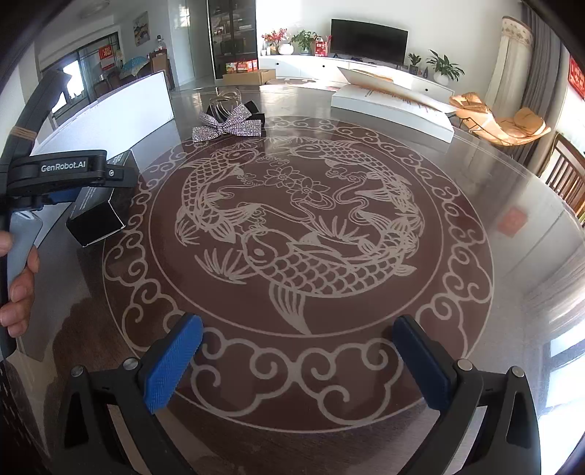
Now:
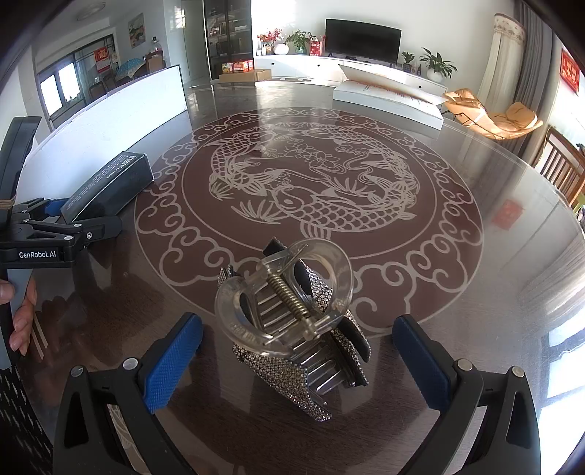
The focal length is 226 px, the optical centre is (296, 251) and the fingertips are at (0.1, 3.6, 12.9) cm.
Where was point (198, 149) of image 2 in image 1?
[172, 173]
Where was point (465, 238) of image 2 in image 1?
[472, 294]
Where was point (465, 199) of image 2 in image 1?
[477, 238]
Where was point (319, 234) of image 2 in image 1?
[290, 301]
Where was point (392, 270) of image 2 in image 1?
[376, 350]
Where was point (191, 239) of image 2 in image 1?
[152, 295]
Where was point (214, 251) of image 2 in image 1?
[173, 314]
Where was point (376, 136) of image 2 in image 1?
[377, 153]
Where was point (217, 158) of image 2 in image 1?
[189, 186]
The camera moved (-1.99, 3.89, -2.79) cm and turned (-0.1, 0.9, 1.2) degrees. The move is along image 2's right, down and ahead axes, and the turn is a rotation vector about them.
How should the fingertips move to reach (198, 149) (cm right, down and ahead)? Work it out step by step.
In image 1: (172, 173)
Lens distortion: too large to triangulate
Depth by eye ≈ 22.7 cm
Right of the camera ≈ -11.4 cm
Down from the camera ≈ -11.9 cm
Offset = (right, down, depth) - fingertips = (-11.4, -11.9, 22.7) - (0.1, 3.6, 12.9) = (-11.5, -15.5, 9.8) cm
Between the fingers? no
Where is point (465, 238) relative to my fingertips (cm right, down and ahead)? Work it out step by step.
In image 1: (472, 294)
Lens distortion: too large to triangulate
Depth by eye ≈ 15.1 cm
Right of the camera ≈ 14.3 cm
Down from the camera ≈ -1.1 cm
Offset = (right, down, depth) - fingertips = (14.3, -1.1, 15.1) - (0.1, 3.6, 12.9) = (14.2, -4.7, 2.2) cm
Between the fingers? no
